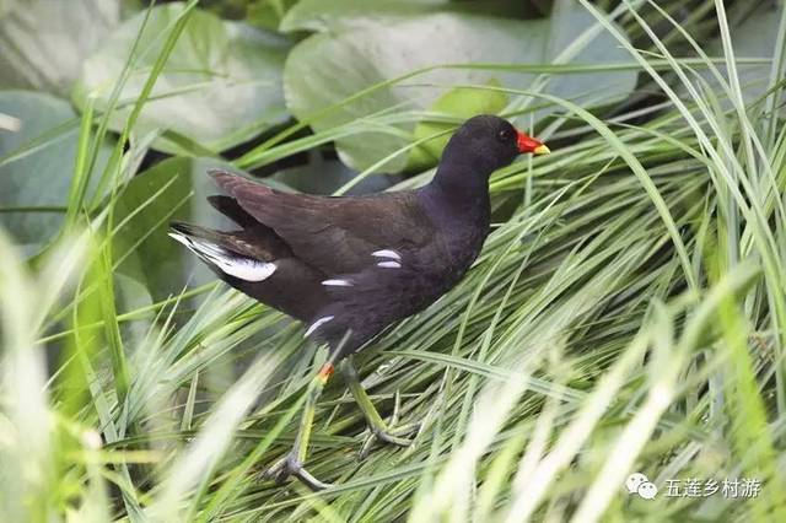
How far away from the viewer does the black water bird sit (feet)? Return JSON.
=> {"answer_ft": 4.0}
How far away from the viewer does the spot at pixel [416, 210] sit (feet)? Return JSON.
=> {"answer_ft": 4.2}
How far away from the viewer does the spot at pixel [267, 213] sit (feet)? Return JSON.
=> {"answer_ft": 4.0}
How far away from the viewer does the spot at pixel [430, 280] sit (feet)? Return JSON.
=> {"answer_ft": 4.1}
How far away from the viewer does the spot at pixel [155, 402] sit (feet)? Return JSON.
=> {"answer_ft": 4.0}
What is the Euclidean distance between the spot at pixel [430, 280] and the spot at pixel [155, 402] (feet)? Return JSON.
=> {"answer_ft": 0.7}
